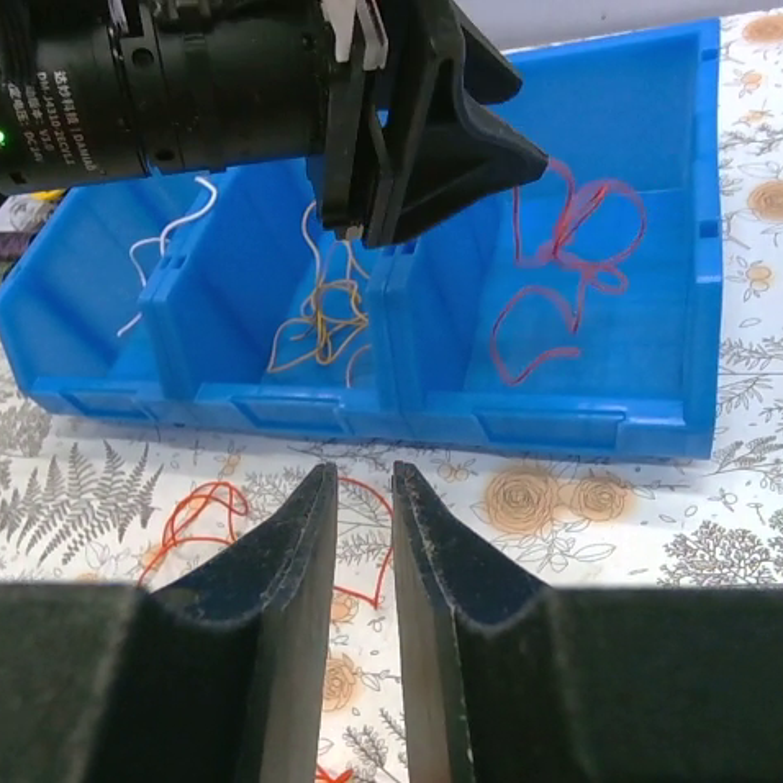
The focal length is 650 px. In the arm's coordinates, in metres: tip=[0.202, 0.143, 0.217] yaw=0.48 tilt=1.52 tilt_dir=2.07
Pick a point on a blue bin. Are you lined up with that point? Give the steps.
Blue bin: pixel (621, 107)
Where the gripper would land if lowered vertically: (513, 682)
Gap right in the image ≈ 0.122 m
Gap up in the image ≈ 0.315 m
Image right, in the arm's axes = (cos(yaw), sin(yaw)) = (cos(0.48), sin(0.48)) = (0.887, 0.462)
Image up, in the arm's axes = (-sin(yaw), cos(yaw)) = (-0.462, 0.887)
Move = gap right · image right + gap up · image up = 0.122 · (0.887, 0.462) + 0.315 · (-0.462, 0.887) = (-0.037, 0.336) m
Goal = tip + move = (0.202, 0.143) + (-0.037, 0.336) = (0.165, 0.479) m
Distance to move = √((-0.037)² + 0.336²) = 0.338 m
Lined up (within 0.02 m)? 0.338 ≥ 0.02, so no
